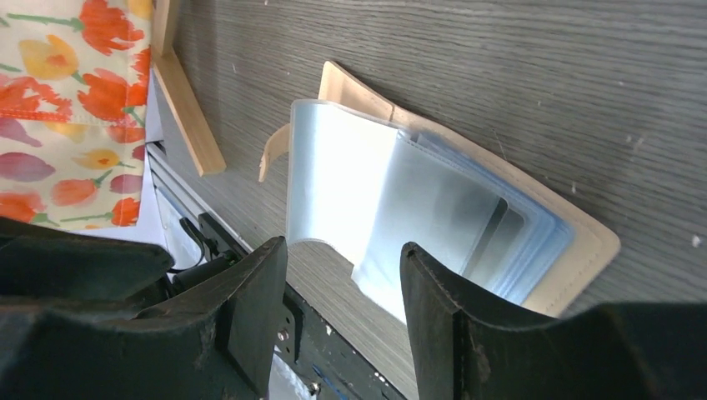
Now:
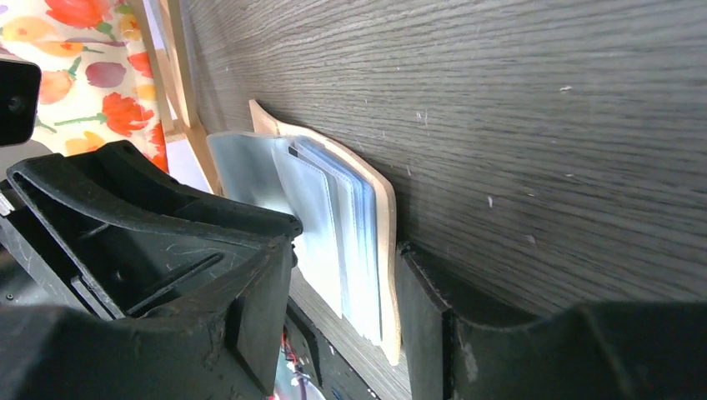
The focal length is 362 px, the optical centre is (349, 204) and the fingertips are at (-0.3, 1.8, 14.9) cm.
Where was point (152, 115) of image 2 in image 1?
[142, 37]
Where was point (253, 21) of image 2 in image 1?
out of view
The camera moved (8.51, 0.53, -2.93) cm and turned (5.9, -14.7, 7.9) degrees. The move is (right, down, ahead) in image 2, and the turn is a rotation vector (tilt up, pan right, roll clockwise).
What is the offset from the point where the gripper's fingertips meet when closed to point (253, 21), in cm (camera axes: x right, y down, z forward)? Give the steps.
Same point in image 1: out of view, so can't triangulate
Depth by eye ≈ 20.0 cm
Right of the camera = (x − centre x) × depth / focal length = (253 − 349) × 20.0 / 362 = -5.3 cm
Down from the camera = (y − centre y) × depth / focal length = (21 − 204) × 20.0 / 362 = -10.1 cm
Offset = (right, down, depth) − fingertips = (-5.3, -10.1, 20.0) − (-0.3, 1.8, 14.9) = (-5.0, -11.9, 5.1) cm
Is that point where the fingertips would close? no
